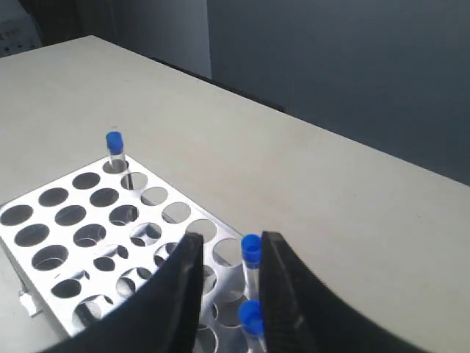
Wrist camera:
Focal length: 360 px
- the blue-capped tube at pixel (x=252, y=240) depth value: 0.184 m
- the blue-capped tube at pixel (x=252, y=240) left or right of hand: Right
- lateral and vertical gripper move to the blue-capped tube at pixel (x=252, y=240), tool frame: Right: 0.010 m, down: 0.030 m
